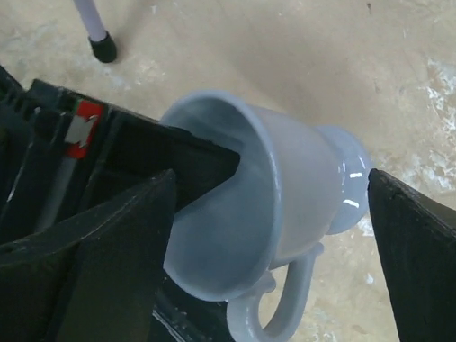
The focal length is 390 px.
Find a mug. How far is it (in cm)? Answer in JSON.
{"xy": [251, 229], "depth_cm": 20.2}
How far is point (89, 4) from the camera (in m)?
0.288
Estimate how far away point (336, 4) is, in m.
0.307
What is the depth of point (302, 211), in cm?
16.2
